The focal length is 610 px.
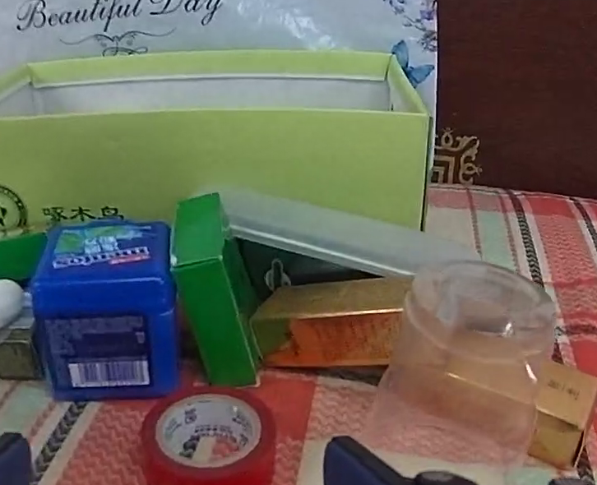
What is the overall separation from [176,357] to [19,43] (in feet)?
1.161

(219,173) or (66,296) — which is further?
(219,173)

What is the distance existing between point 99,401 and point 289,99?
0.273 meters

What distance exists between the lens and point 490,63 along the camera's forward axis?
421mm

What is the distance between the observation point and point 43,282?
8.19 inches

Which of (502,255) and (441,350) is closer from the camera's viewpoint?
(441,350)

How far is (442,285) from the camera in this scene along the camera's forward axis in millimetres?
176

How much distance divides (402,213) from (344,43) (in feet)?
0.587

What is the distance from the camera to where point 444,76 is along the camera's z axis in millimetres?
430

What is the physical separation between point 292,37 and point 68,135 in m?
0.200

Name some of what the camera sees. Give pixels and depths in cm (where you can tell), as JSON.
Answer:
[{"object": "clear jar", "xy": [469, 355]}, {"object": "green box", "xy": [173, 141], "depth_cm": 29.4}, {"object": "red tape roll", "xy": [208, 445]}]

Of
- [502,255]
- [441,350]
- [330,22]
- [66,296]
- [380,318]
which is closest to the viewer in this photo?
[441,350]

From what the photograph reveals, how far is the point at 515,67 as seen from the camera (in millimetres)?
419

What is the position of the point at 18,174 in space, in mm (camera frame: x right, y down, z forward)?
(-149, -39, 304)

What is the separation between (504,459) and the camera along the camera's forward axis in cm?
21.1

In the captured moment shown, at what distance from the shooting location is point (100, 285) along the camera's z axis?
210 millimetres

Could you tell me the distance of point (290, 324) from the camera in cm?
24.8

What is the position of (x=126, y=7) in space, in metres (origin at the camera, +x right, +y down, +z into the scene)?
(-0.124, -0.182, 0.430)
